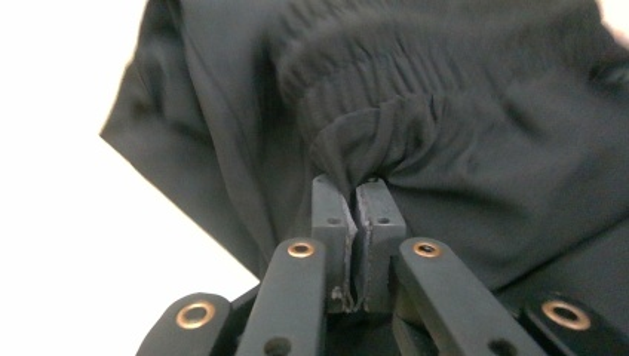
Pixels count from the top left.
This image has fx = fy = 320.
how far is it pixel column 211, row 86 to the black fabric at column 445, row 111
4.0 inches

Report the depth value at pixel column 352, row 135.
4.3 inches

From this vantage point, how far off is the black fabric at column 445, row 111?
5.3 inches

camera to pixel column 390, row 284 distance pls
3.2 inches

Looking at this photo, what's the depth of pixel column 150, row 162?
5.7 inches

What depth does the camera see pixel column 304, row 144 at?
4.9 inches

